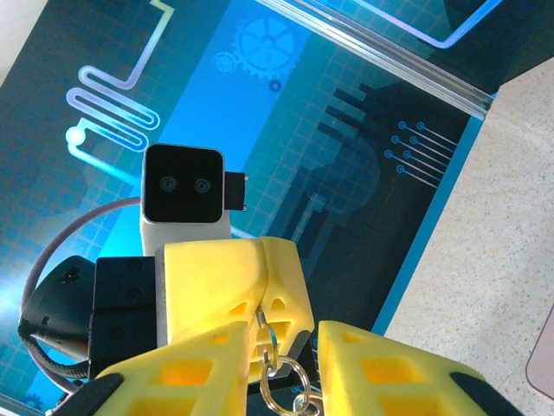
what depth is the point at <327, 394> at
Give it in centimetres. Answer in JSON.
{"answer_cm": 7.7}

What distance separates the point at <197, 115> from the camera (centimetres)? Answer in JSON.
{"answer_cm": 74.0}

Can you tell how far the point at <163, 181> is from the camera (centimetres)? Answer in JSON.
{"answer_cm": 17.9}

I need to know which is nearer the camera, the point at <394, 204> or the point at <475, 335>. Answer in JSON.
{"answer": "point at <475, 335>"}

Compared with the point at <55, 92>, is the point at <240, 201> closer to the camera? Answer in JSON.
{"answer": true}

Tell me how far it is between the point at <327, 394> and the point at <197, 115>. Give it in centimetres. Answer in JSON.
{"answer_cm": 73.4}

